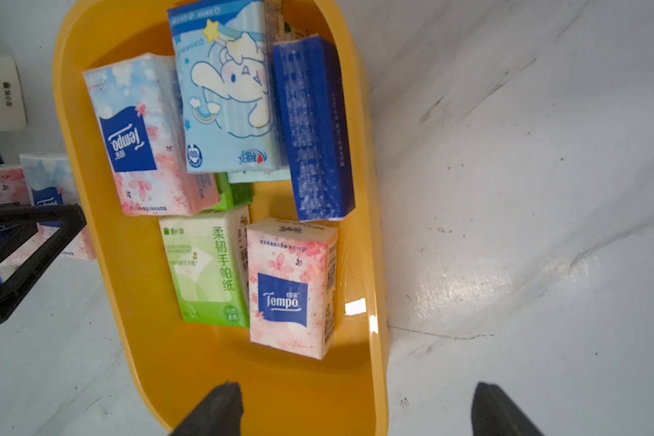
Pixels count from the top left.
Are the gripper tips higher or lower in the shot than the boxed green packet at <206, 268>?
lower
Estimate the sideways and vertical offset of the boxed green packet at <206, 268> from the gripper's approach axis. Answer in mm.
97 to the left, then 41 down
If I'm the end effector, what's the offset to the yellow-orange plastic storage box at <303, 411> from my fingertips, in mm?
36 to the left, then 120 down, then 80 forward
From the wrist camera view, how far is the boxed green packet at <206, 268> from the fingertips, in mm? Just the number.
156
